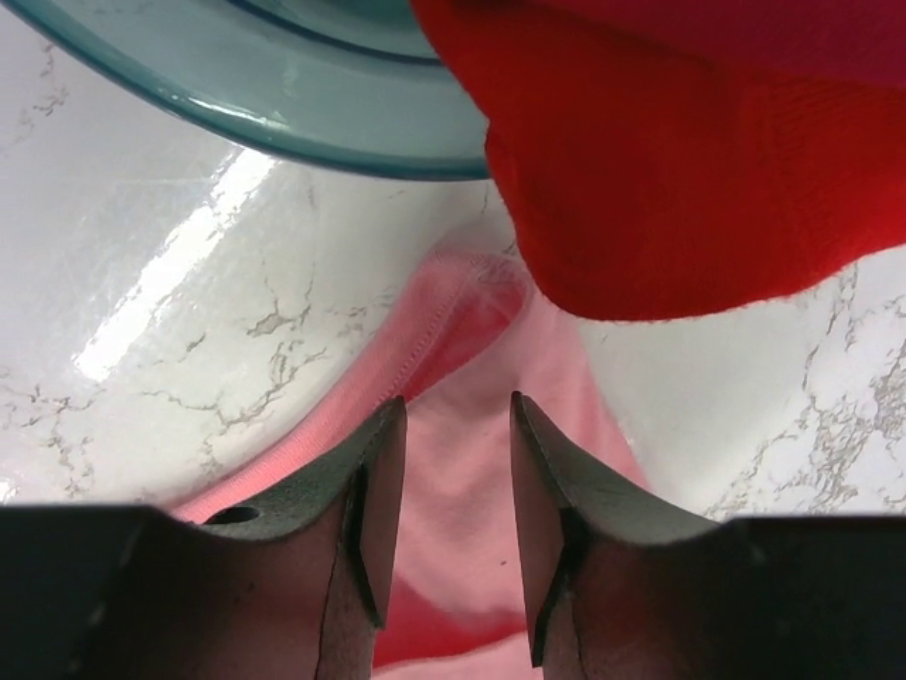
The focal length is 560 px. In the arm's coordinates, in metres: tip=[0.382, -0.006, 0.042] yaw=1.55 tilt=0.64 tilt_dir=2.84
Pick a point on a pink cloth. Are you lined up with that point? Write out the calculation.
Pink cloth: at (470, 336)
Where the gripper would land, going straight down: (441, 383)
Gap right in the image ≈ 0.009 m
Gap up in the image ≈ 0.015 m
Image right, in the arm's axes = (cos(yaw), sin(yaw)) = (cos(1.55), sin(1.55)) = (0.021, 1.000)
Image up, in the arm's axes = (-sin(yaw), cos(yaw)) = (-1.000, 0.021)
Move = gap right × image right + gap up × image up = 0.009 × (0.021, 1.000) + 0.015 × (-1.000, 0.021) = (-0.015, 0.009) m
Target = tip + move = (0.382, -0.006) + (-0.015, 0.009) = (0.367, 0.003) m
Distance to move = √((-0.015)² + 0.009²) = 0.017 m
Lined up (within 0.02 m)? 0.017 < 0.02, so yes
